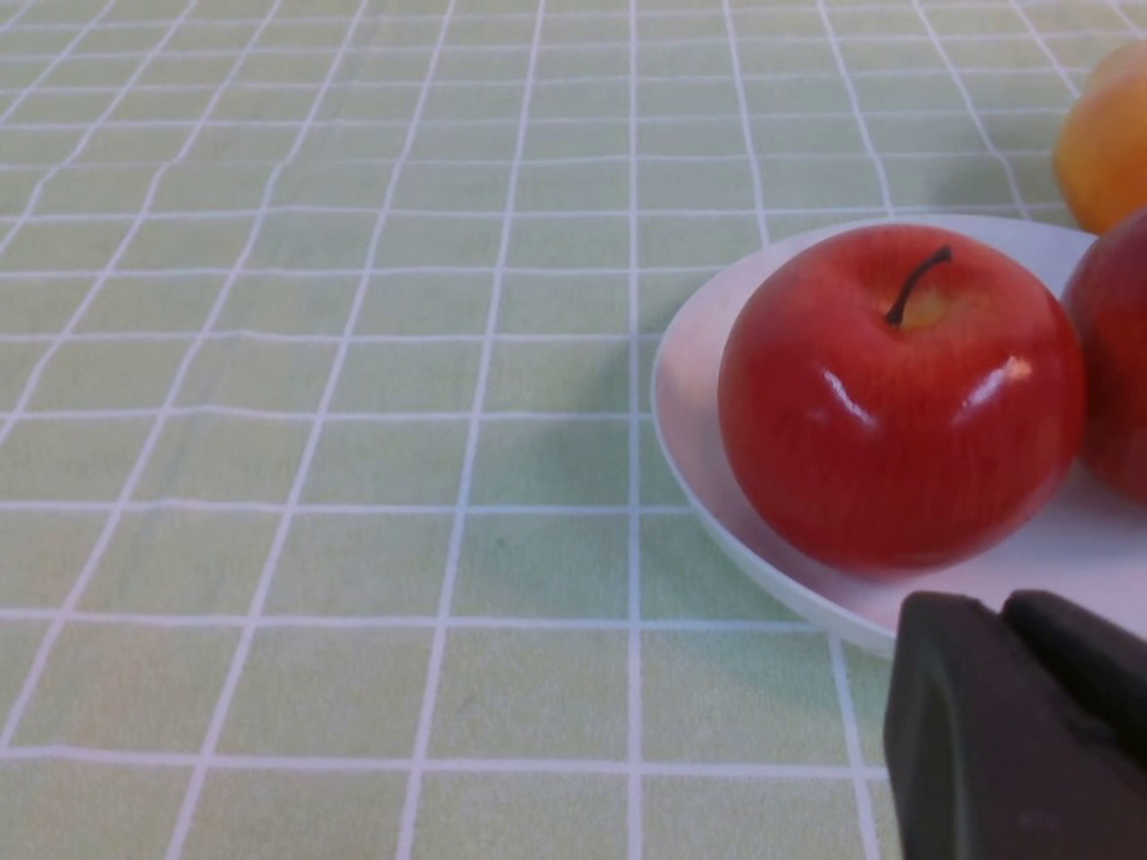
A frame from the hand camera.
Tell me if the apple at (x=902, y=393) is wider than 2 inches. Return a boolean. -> True
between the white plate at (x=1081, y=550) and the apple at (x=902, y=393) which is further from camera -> The white plate.
